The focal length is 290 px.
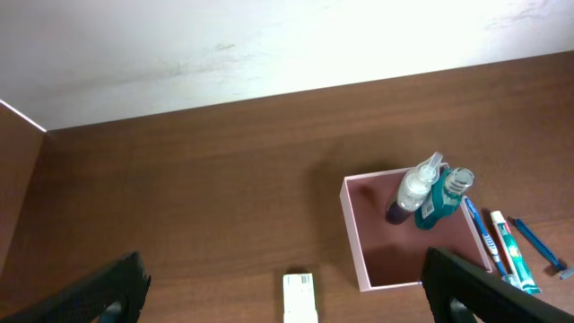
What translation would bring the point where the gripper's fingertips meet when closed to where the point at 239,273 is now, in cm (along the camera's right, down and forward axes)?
(-9.4, 17.9, 46.2)

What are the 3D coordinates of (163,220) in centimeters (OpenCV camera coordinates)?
(-26.6, 12.4, 61.8)

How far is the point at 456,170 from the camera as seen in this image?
43.0 centimetres

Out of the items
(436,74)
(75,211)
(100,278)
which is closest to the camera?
(100,278)

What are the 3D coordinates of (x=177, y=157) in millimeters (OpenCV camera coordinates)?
(-264, -11, 689)

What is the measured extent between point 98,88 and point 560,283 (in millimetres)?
1000

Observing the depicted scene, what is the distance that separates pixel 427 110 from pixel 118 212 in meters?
0.747

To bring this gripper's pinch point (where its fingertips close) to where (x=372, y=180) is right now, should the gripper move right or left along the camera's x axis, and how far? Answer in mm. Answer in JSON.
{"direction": "right", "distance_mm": 160}

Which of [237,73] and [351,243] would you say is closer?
[351,243]

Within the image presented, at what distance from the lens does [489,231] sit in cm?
55.9

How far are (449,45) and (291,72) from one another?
378mm

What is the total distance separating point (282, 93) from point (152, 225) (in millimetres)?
437

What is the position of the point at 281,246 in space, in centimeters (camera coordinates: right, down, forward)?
(-1.5, 16.6, 57.6)

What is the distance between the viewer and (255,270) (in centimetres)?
55.8

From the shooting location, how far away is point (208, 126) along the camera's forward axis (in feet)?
2.376

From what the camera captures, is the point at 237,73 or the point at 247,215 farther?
the point at 237,73

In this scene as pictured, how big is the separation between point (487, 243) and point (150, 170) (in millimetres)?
722

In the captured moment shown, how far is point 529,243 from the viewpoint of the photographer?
54.3 centimetres

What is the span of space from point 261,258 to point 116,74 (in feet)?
1.647

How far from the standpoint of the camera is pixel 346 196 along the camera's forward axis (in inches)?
20.88

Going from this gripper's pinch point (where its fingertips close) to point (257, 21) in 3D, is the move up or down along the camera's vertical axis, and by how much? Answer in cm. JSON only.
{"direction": "up", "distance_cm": 30.6}

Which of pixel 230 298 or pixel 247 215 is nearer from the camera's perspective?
pixel 230 298

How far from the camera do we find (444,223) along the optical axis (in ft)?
1.859

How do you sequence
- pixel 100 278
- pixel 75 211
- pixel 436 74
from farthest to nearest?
pixel 436 74
pixel 75 211
pixel 100 278

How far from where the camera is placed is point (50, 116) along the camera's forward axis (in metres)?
0.715

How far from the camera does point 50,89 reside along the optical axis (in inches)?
25.27

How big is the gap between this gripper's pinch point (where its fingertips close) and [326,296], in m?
0.486
